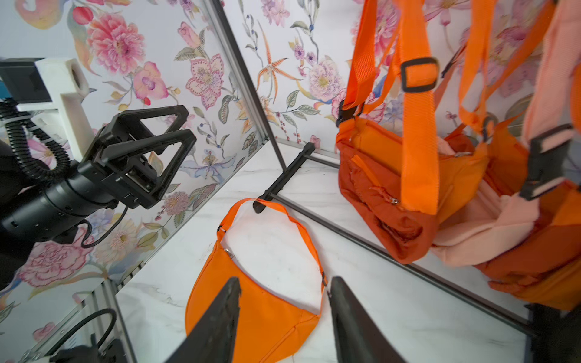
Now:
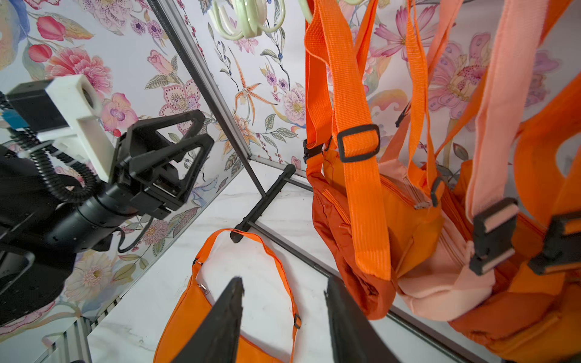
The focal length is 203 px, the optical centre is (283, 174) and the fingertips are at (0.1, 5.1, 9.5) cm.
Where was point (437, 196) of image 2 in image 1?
[488, 131]
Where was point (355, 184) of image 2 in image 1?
[412, 117]
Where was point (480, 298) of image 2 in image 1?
[521, 236]
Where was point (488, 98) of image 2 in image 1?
[562, 12]
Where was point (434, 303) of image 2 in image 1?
[471, 246]
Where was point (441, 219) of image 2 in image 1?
[487, 161]
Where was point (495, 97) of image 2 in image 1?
[570, 10]
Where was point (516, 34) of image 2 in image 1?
out of view
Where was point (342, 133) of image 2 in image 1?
[405, 64]
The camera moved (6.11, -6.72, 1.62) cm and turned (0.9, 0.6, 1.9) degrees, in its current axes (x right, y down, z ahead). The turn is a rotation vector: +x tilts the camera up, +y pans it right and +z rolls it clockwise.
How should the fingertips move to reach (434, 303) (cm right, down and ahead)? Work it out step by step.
In image 1: (471, 246)
Lens distortion: small
Corrected for the turn = (471, 246) rotated by (-0.9, -0.6, -1.9) degrees = (470, 243)
Shift in y = 243 - 303 = -60 px
Pixels from centre = 243 - 174 = 69 px
Depth = (focal length * move down - pixels from centre * move ahead) / shift = (203 * (-6.72) - 69 * 1.62) / (-60) = (-1364.16 - 111.78) / (-60) = -1475.94 / (-60) = 24.6 cm
Right of the camera: about 18.3 cm
Down from the camera: about 14.8 cm
Offset = (right, down, depth) - fingertips = (18.3, 14.8, 24.6) - (0.1, 5.1, 9.5) = (18.2, 9.7, 15.1) cm
Between the fingers? no
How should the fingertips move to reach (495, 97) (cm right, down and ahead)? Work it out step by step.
In image 1: (570, 10)
Lens distortion: small, but non-square pixels can throw off triangulation
Estimated depth: about 13.5 cm
Right of the camera: about 14.1 cm
Down from the camera: about -4.7 cm
Offset = (right, down, depth) - fingertips = (14.1, -4.7, 13.5) - (0.1, 5.1, 9.5) = (14.0, -9.8, 4.0) cm
Between the fingers? no
